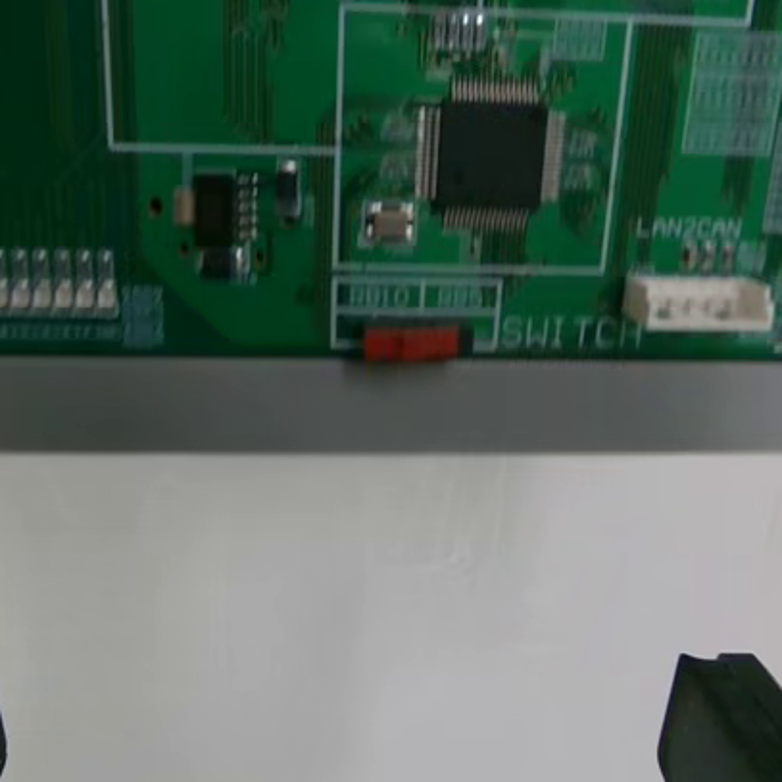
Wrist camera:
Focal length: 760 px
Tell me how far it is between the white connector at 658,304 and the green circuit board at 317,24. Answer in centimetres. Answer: 4.1 cm
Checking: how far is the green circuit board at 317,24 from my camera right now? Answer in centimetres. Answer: 6.6 cm
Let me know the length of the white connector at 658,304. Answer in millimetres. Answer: 15 mm
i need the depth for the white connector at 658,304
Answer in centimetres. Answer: 7.2 cm
